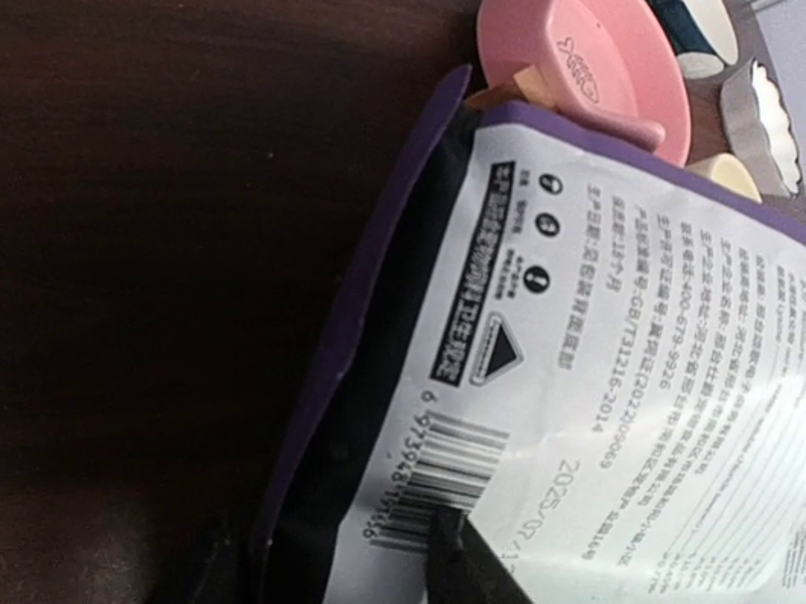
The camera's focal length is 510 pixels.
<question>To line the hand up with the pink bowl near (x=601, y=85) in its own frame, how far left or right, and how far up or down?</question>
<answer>The in-plane displacement from the gripper axis to the pink bowl near (x=601, y=85) amounts to 138 millimetres right and 78 millimetres up.</answer>
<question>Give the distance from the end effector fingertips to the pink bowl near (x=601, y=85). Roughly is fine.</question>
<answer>The separation between the fingertips and the pink bowl measures 247 millimetres.</answer>
